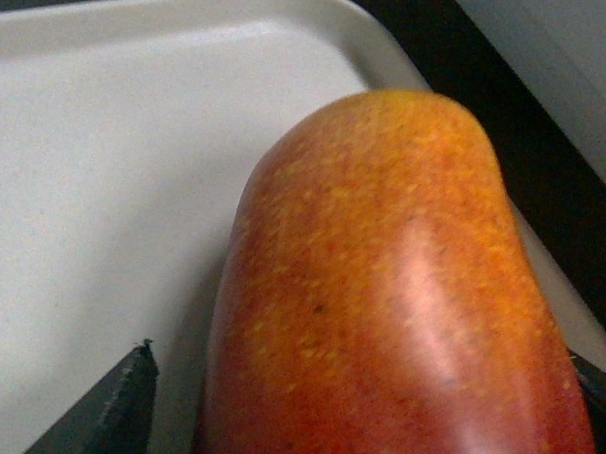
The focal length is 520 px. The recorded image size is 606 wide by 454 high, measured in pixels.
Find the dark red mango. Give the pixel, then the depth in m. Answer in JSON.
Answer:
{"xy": [398, 356], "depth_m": 0.062}

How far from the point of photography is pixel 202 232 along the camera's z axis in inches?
4.72

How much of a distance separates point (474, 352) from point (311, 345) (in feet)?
0.068

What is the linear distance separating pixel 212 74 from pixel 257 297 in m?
0.094

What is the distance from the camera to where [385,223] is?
6.9 centimetres

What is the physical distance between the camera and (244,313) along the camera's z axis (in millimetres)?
71

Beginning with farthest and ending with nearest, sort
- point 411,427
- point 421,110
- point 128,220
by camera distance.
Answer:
point 128,220, point 421,110, point 411,427

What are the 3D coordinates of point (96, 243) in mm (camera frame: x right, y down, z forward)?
(-46, 4, 113)

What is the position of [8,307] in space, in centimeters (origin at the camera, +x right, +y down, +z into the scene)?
(-6.0, 1.7, 10.3)

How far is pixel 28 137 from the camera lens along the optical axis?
124 mm

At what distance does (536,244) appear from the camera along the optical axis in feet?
0.441

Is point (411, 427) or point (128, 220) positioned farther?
point (128, 220)

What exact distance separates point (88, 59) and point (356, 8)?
0.080 metres

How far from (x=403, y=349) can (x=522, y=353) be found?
0.017m

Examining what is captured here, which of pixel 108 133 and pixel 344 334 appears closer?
pixel 344 334

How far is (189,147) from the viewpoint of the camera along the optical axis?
13.2cm

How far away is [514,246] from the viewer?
0.076 metres

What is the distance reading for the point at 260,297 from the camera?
0.070 meters
